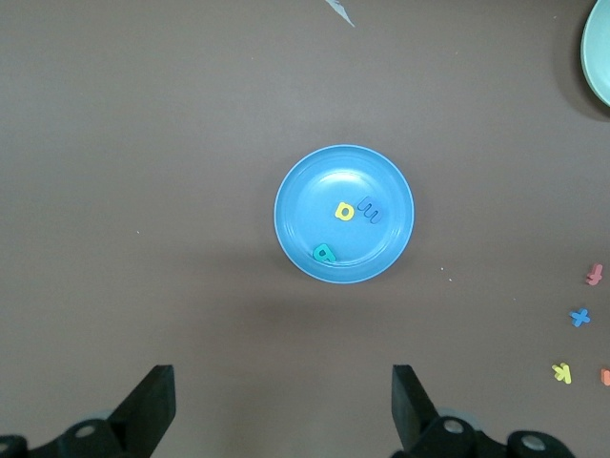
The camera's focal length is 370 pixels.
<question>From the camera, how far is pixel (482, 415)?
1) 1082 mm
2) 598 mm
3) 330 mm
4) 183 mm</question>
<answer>2</answer>
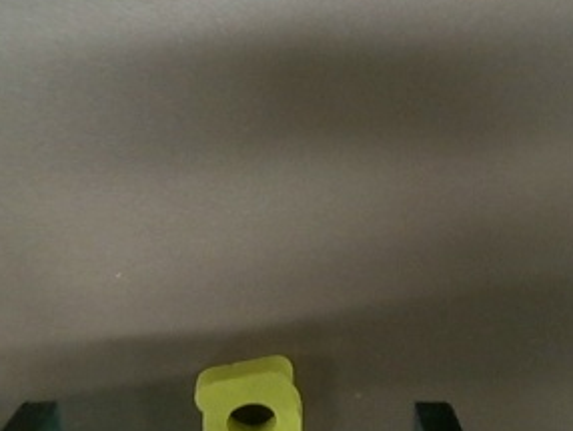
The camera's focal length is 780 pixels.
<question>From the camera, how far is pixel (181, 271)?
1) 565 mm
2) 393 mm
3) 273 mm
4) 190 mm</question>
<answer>4</answer>
